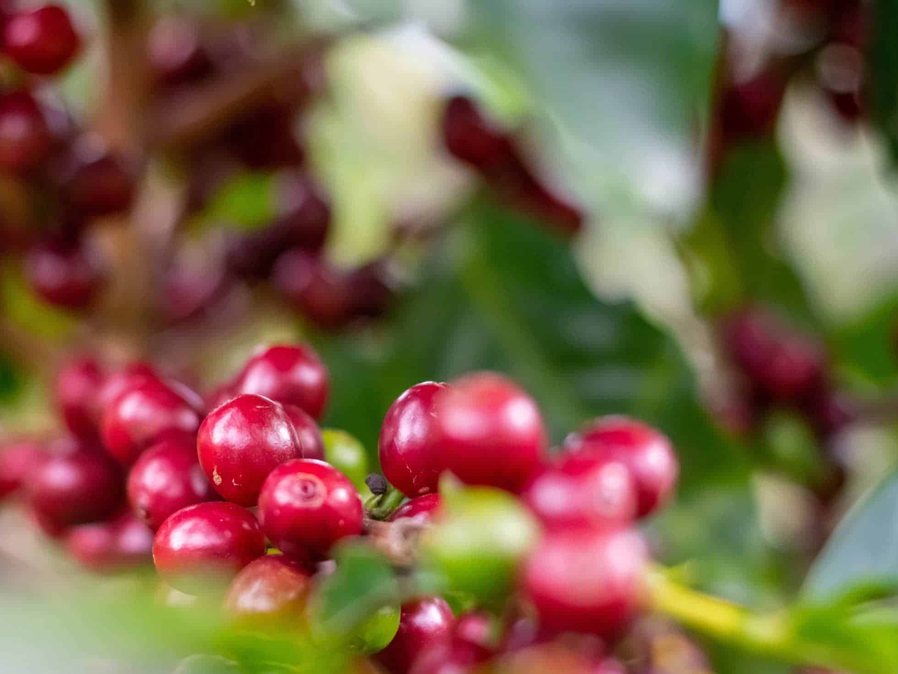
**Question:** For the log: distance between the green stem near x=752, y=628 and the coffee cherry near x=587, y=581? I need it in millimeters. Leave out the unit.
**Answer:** 41

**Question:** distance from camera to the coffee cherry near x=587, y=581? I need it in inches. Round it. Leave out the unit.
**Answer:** 8

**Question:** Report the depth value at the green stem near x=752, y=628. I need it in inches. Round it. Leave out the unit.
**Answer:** 9

